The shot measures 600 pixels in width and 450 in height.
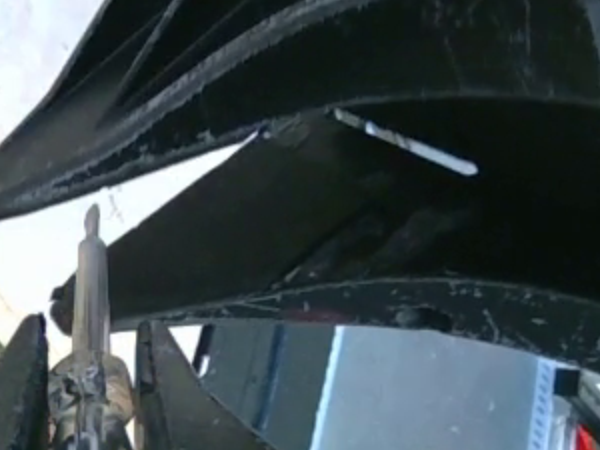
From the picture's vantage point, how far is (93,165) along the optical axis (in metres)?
0.15

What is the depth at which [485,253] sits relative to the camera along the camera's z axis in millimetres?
155

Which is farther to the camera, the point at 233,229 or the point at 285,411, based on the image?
the point at 285,411

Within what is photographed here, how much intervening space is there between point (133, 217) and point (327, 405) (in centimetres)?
21.5

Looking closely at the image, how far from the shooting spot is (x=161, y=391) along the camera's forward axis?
0.351 ft

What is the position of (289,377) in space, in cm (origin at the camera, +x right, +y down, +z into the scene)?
(-0.9, 9.7, 56.2)

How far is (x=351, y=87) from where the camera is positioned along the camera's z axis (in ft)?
0.43

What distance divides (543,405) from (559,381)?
0.156 feet

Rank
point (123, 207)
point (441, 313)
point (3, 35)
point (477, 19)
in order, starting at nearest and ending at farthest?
1. point (477, 19)
2. point (441, 313)
3. point (3, 35)
4. point (123, 207)

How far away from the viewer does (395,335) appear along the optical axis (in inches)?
26.61

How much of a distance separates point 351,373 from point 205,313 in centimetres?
46.2

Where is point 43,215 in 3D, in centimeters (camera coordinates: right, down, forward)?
(-12.5, -0.5, 40.7)

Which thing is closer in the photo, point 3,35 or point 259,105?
point 259,105

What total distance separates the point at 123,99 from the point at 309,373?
17.46 inches

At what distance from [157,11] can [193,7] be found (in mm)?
17

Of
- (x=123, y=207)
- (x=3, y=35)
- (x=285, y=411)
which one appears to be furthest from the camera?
(x=285, y=411)

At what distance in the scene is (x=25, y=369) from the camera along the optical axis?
0.372 ft

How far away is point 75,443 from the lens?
101 mm

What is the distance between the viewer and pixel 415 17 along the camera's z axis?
0.381 ft

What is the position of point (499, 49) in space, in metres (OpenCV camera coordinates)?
(0.023, -0.021, 0.113)

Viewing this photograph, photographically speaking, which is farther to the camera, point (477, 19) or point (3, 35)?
point (3, 35)

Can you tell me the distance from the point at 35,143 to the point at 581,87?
0.312ft

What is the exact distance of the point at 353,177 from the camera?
0.18 m
